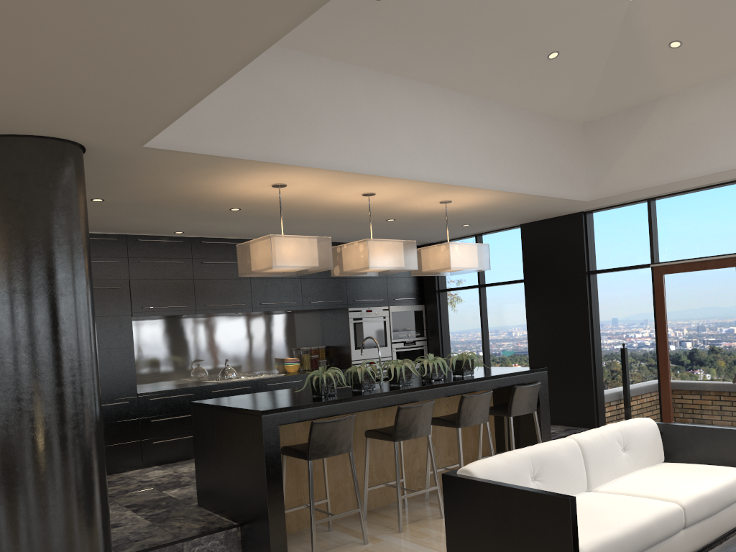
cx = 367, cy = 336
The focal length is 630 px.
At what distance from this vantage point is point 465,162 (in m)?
5.52

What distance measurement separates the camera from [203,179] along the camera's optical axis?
4.65 m

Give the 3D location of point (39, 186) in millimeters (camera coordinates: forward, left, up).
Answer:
(3468, 1794, 821)

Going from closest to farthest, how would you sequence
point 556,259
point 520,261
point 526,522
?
point 526,522 → point 556,259 → point 520,261

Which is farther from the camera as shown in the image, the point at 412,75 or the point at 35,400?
the point at 412,75

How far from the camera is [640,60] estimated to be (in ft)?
18.1

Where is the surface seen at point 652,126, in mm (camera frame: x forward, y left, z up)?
(6076, -2722, 2017)

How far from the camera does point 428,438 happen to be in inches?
200

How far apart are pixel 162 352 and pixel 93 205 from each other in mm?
2684

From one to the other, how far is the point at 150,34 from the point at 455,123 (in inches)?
138

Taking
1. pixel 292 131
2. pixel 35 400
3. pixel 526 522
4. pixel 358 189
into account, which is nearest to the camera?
pixel 526 522

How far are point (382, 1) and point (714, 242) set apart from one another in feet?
13.6

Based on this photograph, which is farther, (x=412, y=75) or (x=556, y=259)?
(x=556, y=259)

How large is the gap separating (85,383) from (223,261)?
4.00 m

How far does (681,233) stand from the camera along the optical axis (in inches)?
257

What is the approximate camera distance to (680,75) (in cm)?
564

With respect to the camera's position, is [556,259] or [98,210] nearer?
[98,210]

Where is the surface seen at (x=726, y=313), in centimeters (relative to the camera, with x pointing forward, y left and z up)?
(616, -348, 22)

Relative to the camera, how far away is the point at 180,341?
779 centimetres

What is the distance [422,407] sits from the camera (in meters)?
4.93

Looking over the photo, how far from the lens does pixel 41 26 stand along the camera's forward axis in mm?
2290

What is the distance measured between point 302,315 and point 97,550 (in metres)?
5.54

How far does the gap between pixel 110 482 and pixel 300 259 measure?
3.20m
